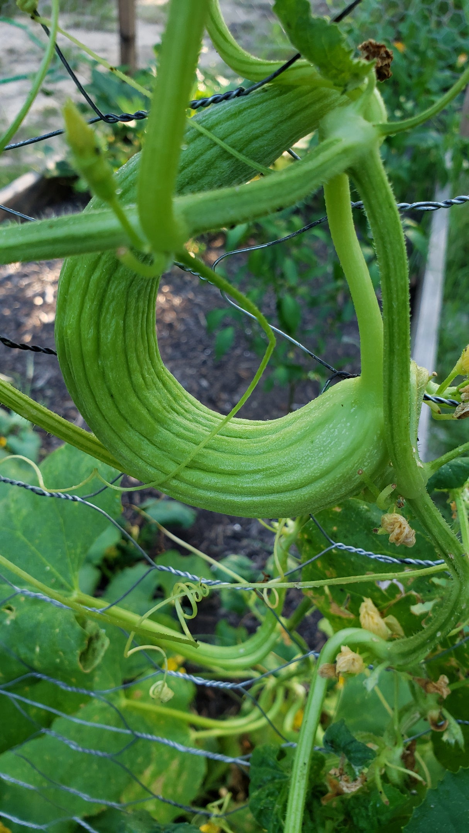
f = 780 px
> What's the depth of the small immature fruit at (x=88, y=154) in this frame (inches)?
13.2 inches, roughly.
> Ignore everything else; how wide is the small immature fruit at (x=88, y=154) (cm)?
It measures about 1.2 centimeters.
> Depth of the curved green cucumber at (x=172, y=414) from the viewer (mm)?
Its depth is about 575 millimeters.
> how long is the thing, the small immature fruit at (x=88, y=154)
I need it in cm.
Maybe 4.7 centimeters.
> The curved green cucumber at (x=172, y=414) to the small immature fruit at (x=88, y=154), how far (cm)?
Close to 26.4 centimeters.
